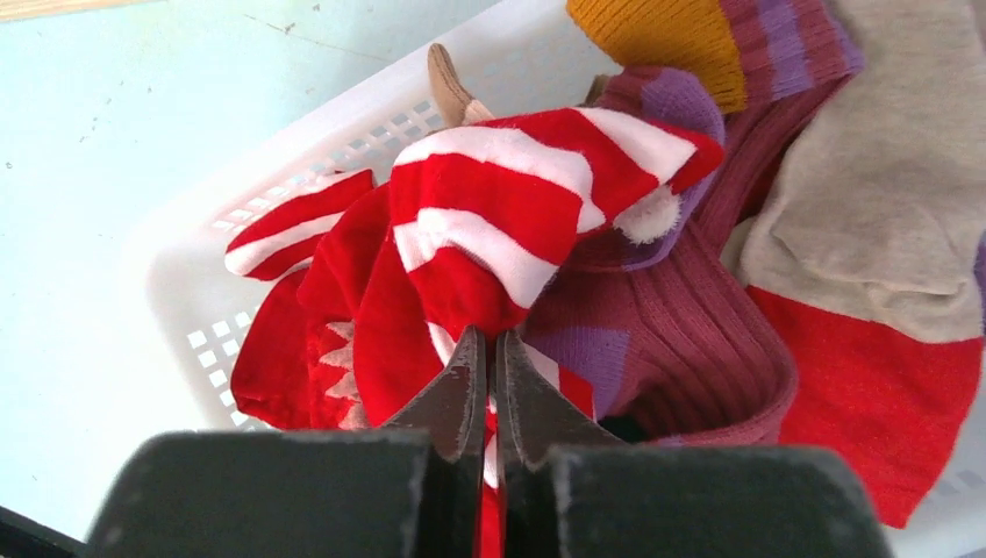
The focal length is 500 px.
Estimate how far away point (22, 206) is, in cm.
32.9
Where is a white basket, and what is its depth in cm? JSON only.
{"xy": [528, 61], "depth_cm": 19.6}
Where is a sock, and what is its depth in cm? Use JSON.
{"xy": [755, 45], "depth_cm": 16.2}
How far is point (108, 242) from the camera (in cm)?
32.6
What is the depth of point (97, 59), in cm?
30.7
